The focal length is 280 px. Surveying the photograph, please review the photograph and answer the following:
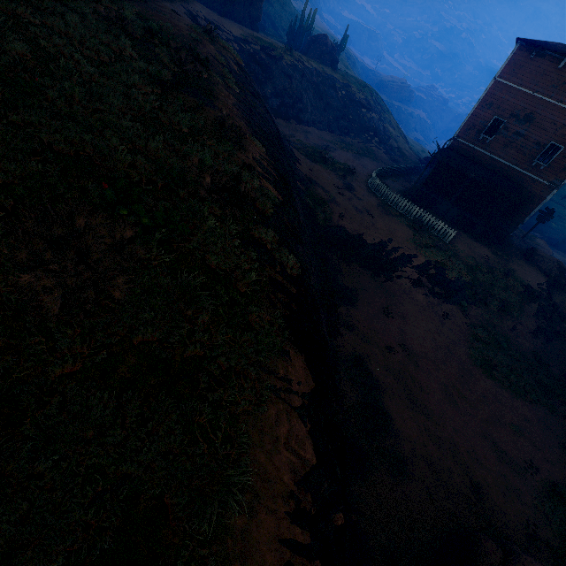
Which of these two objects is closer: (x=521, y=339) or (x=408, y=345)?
(x=408, y=345)

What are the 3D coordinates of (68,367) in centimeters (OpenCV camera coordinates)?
(-204, 80, 269)

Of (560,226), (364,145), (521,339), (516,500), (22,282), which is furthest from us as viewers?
(560,226)

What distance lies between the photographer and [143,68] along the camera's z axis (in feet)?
24.8

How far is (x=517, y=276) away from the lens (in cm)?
1994

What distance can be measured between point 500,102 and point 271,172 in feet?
70.0

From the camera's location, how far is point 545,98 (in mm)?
18672

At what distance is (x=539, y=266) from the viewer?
21.9 m

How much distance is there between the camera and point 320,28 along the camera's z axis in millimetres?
66938

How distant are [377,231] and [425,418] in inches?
430

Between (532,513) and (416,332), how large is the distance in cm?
719

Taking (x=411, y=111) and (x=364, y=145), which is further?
(x=411, y=111)

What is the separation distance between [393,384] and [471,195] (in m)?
19.3

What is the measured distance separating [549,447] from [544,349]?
841 cm

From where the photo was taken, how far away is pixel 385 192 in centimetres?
2169

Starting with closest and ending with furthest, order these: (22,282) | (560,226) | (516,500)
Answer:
(22,282)
(516,500)
(560,226)

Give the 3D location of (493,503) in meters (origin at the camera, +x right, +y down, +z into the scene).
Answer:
(6.69, 7.03, 9.02)

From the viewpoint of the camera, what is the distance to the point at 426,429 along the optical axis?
10.2 meters

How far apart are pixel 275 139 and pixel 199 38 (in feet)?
19.4

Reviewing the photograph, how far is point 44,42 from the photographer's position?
5707 mm

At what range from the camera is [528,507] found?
933 centimetres

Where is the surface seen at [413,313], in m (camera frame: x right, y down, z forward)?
(6.99, 1.63, 15.16)

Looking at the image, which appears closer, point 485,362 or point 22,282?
point 22,282
